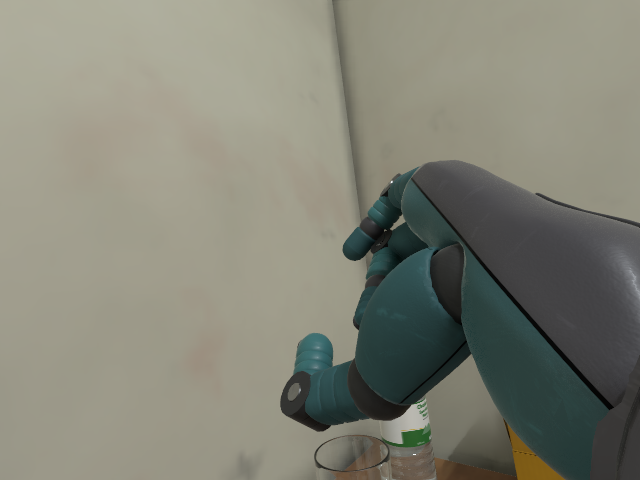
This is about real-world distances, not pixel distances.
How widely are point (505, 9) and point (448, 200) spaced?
0.616 meters

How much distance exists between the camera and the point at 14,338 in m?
0.251

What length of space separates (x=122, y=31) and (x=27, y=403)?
14.89 inches

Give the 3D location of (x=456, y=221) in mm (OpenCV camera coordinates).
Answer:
(36, -5, 85)

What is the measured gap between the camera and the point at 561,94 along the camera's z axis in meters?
0.465

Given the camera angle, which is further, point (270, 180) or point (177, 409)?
point (270, 180)

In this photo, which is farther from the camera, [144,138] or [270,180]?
[270,180]

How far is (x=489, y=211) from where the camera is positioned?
7.8cm

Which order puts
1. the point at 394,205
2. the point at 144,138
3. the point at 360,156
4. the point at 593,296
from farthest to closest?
the point at 360,156 → the point at 144,138 → the point at 394,205 → the point at 593,296

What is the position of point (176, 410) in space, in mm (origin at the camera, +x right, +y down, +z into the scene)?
(-147, 174, 330)

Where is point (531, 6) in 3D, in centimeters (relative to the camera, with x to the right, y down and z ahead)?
(32.5, -35.9, 49.6)

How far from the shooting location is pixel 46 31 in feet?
1.006

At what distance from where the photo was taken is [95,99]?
0.328m

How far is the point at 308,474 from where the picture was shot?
444mm

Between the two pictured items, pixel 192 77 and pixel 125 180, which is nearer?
pixel 125 180

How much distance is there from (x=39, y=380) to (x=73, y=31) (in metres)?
0.329

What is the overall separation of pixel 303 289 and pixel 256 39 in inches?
16.42

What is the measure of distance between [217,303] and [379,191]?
397 millimetres

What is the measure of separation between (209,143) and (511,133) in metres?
0.452

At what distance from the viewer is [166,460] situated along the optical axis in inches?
12.39

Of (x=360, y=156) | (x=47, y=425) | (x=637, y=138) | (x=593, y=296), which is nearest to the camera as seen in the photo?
(x=593, y=296)

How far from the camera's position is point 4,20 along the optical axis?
0.284 m

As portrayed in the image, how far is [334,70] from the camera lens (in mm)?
711
